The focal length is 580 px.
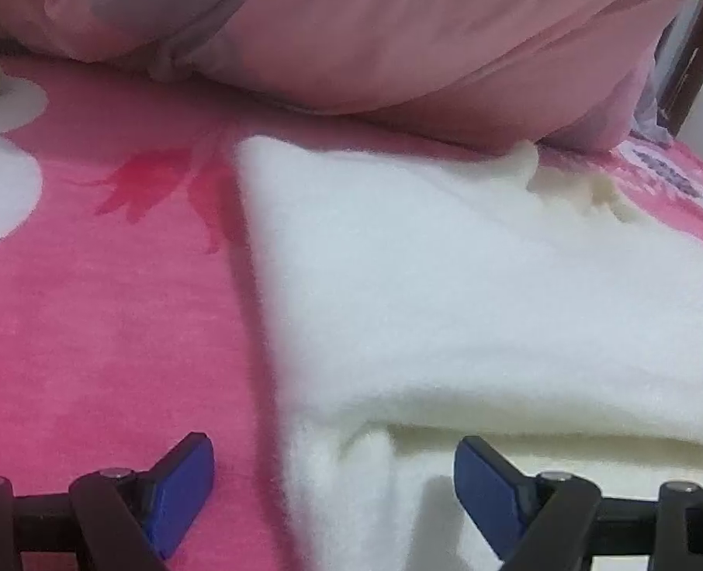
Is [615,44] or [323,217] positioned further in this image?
[615,44]

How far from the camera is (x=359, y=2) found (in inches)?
11.40

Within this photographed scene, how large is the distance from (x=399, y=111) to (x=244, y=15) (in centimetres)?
14.8

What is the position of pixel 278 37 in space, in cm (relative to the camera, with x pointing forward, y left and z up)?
(31.0, 4.1, 14.1)

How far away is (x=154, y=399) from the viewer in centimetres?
16.7

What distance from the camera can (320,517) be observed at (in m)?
0.144

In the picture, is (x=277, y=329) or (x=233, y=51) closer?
(x=277, y=329)

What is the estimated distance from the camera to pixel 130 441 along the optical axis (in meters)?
0.151

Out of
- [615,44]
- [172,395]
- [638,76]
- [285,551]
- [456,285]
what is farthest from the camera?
[638,76]

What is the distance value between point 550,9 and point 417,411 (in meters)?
0.276

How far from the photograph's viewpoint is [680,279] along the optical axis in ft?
1.211

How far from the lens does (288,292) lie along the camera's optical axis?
21.1cm

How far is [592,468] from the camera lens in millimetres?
184

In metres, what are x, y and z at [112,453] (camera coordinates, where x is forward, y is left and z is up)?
(0.145, 0.065, -0.045)

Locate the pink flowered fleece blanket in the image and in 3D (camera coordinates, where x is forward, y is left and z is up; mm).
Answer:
[33,325], at (176, 107, -12)

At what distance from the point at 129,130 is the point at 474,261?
20.7cm

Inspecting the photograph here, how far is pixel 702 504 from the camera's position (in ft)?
0.264

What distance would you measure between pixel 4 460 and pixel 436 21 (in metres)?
0.300
